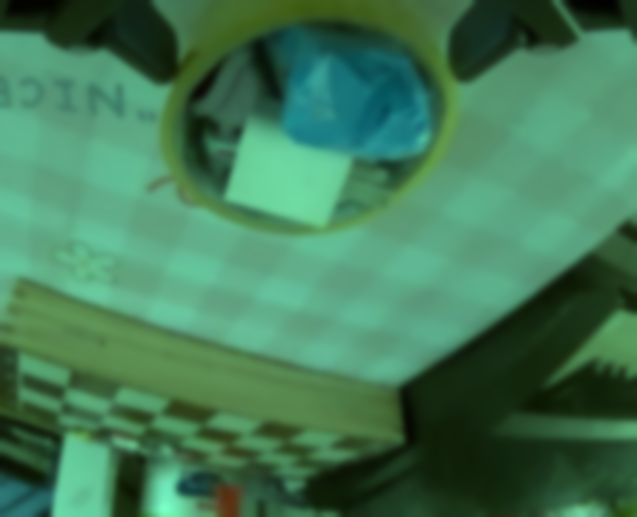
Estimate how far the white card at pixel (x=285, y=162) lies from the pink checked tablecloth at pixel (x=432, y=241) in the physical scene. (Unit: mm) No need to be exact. 139
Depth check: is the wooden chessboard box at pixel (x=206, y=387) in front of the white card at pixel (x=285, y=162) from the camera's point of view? No
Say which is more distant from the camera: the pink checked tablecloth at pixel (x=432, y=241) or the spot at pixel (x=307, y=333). spot at pixel (x=307, y=333)
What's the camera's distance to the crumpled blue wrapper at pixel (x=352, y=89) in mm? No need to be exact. 103
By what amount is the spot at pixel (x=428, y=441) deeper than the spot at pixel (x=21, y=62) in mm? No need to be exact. 206
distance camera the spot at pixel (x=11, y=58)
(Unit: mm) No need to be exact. 154
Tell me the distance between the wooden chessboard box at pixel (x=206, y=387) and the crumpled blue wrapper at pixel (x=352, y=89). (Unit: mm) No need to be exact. 234
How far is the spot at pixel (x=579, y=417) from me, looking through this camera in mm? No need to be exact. 416
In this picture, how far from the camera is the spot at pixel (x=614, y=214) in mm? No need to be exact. 231
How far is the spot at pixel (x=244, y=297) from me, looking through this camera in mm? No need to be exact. 275
